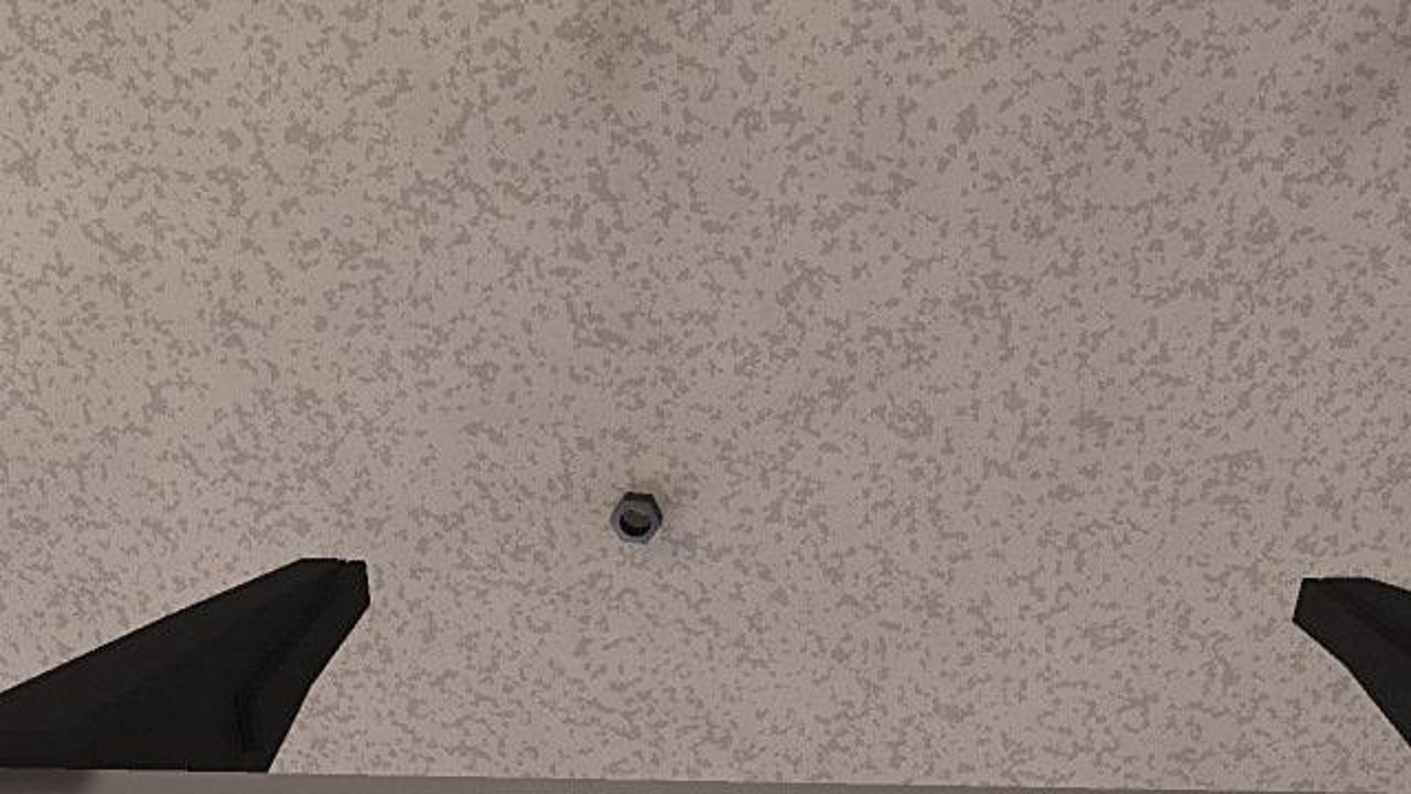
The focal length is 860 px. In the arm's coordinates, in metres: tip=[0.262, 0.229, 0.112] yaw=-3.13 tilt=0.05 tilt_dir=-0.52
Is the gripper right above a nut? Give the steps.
Nut: at (629, 530)
Spot straight below the gripper: (798, 405)
Error right in the image ≈ -0.035 m
Error up in the image ≈ -0.029 m
Image right, in the arm's axes = (cos(yaw), sin(yaw)) = (cos(-3.13), sin(-3.13)) = (-1.000, -0.012)
Image up, in the arm's axes = (-sin(yaw), cos(yaw)) = (0.012, -1.000)
Move = error right · image right + error up · image up = -0.035 · (-1.000, -0.012) + (-0.029) · (0.012, -1.000) = (0.035, 0.029) m
Goal = tip + move = (0.262, 0.229) + (0.035, 0.029) = (0.297, 0.258) m
Distance to move = √(0.035² + 0.029²) = 0.045 m
Lined up (within 0.02 m)? 0.045 ≥ 0.02, so no
